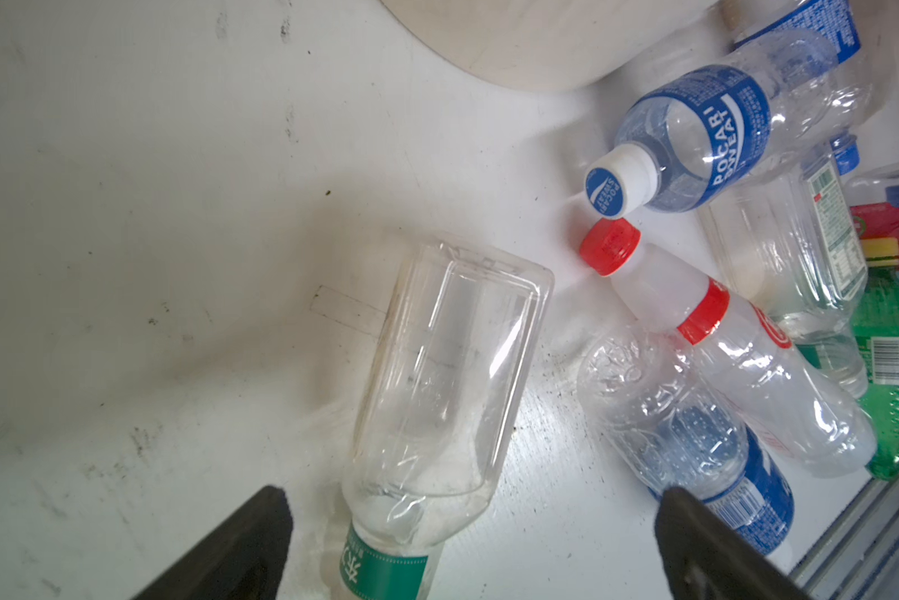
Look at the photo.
Laterally, the labelled bottle at x=800, y=413 lies away from the gripper tips by 18.2 centimetres right.
Centering the tool tip on the Pocari Sweat bottle at x=733, y=114 calls for a sideways translation of 12.3 centimetres right.
The axial distance from the jaws to the labelled bottle at x=800, y=413 is 9.6 centimetres.
The forward offset of the Pocari Sweat bottle at x=733, y=114 from the gripper's fingertips along the gripper's axis is 13.3 centimetres.
With the gripper as reference, the green bottle at x=890, y=321 sits to the right.
In the eye-in-hand camera, the up/down gap between the gripper's aim and the Pocari Sweat bottle at x=733, y=114 is 7.8 centimetres up.
